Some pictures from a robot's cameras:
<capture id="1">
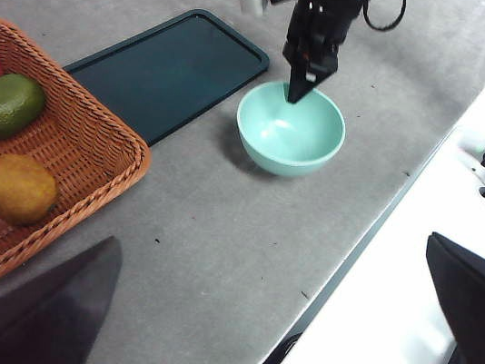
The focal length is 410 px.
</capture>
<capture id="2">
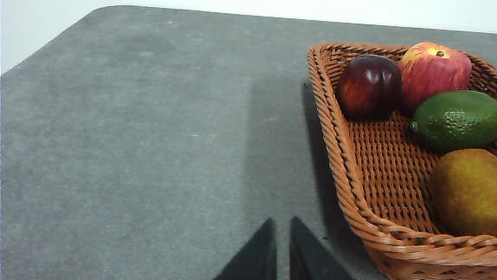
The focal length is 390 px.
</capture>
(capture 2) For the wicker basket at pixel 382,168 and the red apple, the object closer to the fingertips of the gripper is the wicker basket.
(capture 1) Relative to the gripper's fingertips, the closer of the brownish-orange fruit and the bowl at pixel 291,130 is the brownish-orange fruit.
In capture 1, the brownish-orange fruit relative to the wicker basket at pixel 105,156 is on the left.
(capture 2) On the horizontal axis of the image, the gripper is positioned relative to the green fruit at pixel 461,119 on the left.
